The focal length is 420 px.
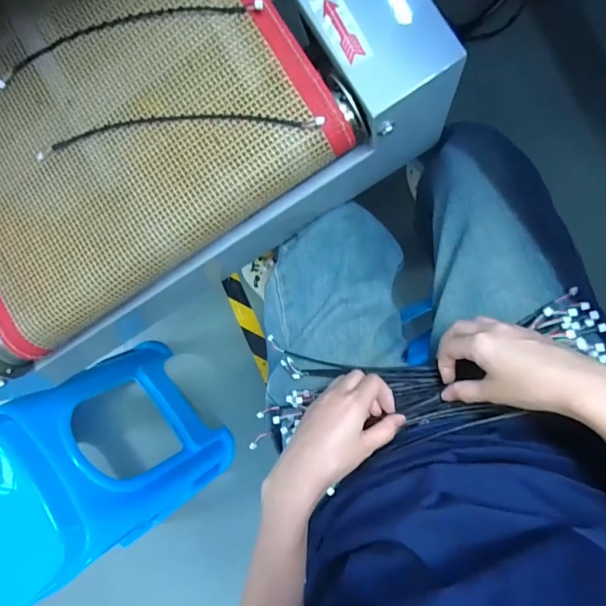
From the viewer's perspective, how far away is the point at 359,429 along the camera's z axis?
1.161 ft

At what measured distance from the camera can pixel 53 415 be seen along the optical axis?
0.670m

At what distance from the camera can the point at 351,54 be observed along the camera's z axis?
34.4 centimetres

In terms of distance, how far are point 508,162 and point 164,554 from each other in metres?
2.310

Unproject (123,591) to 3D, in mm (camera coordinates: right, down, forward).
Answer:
(-813, 1308, 1914)

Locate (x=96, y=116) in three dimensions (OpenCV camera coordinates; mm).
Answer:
(-199, -180, 404)

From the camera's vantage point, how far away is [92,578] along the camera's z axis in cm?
184.9

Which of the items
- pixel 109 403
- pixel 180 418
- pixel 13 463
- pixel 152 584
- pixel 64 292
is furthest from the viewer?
pixel 152 584

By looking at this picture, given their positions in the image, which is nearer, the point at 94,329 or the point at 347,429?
the point at 347,429

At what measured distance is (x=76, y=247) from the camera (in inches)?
15.81

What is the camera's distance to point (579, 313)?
373 mm

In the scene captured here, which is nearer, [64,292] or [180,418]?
[64,292]

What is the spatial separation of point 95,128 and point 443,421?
0.428 m

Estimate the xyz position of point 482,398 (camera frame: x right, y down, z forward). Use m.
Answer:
(0.147, 0.078, 0.344)

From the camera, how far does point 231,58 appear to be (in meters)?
0.379

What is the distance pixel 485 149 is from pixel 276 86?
0.236 meters

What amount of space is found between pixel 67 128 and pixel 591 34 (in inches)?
38.38

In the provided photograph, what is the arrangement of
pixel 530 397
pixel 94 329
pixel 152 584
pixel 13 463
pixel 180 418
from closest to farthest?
pixel 530 397, pixel 94 329, pixel 13 463, pixel 180 418, pixel 152 584

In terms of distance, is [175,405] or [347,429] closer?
[347,429]

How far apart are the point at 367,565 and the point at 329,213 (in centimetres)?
37.4

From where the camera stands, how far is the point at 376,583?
300 millimetres

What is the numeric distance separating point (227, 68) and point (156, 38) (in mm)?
81

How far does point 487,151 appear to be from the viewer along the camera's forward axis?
1.476 ft
